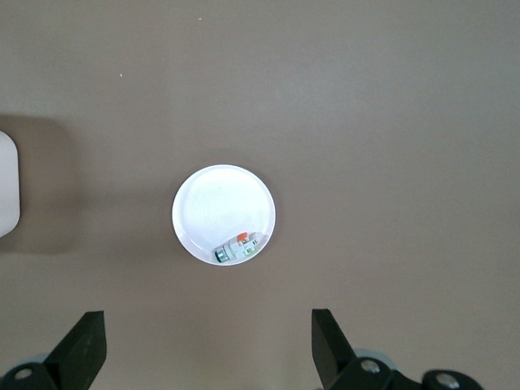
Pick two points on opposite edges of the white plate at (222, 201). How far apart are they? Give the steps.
True size ≈ 18.4 cm
Opposite edges: (172, 215), (275, 215)
Size in the image = 275 - 172 = 103 px
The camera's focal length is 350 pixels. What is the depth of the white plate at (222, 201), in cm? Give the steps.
Depth = focal length · true size / size in the image = 350 · 18.4 / 103 = 62.5 cm
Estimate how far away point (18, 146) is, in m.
0.64
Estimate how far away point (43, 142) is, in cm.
63.3
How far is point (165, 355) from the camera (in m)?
0.69
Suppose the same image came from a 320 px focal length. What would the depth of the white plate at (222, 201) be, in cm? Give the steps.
Depth = focal length · true size / size in the image = 320 · 18.4 / 103 = 57.2 cm
